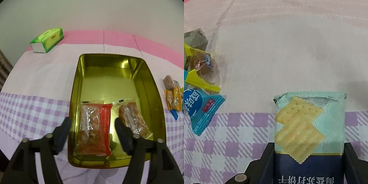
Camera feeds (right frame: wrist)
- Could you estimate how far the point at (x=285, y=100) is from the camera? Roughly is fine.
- About 12 centimetres
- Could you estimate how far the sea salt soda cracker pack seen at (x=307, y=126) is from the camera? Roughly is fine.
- About 11 centimetres
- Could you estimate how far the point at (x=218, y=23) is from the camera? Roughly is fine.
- About 21 centimetres
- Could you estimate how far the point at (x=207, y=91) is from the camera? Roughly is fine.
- About 14 centimetres
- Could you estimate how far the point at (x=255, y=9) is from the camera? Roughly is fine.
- About 20 centimetres
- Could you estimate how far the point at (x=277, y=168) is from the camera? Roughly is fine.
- About 10 centimetres
